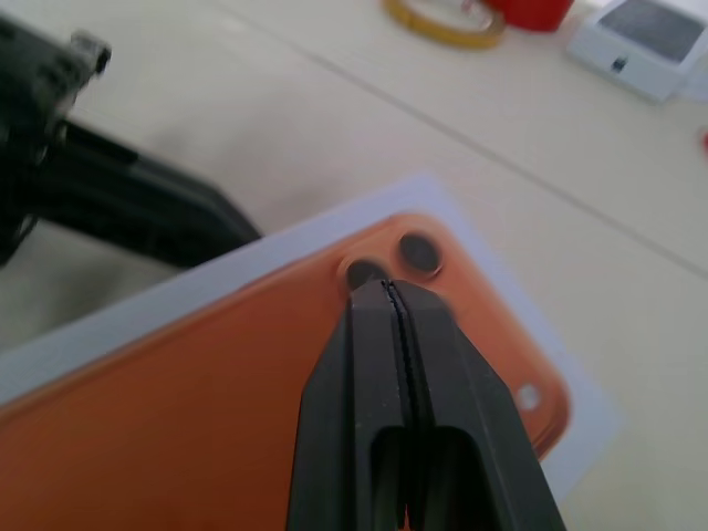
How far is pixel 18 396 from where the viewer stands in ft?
0.308

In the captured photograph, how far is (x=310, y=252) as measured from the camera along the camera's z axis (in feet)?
0.405

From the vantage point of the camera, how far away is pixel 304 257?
0.122 meters

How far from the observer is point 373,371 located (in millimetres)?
64

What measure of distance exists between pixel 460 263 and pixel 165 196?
0.087m

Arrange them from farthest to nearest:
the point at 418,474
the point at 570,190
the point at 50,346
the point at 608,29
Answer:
the point at 608,29, the point at 570,190, the point at 50,346, the point at 418,474

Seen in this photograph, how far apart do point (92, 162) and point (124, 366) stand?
0.058 meters

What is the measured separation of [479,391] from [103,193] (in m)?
0.109

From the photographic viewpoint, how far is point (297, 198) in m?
0.202

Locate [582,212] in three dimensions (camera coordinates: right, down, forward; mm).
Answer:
(133, -30, 248)

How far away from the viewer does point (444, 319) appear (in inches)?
2.94

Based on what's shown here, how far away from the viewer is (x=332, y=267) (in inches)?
4.91

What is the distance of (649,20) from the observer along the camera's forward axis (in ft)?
1.359

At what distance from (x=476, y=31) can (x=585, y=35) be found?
100 mm

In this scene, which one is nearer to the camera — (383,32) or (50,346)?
(50,346)

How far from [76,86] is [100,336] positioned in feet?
0.243

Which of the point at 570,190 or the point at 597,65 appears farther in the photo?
the point at 597,65

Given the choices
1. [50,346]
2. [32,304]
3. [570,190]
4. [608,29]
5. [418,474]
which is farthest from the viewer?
[608,29]

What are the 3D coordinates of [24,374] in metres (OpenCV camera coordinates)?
(-0.072, 0.024, 0.096)

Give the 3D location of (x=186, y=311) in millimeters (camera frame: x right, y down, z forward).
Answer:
(-41, 12, 109)

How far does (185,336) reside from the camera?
0.104 m

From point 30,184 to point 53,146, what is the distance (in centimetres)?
1.1
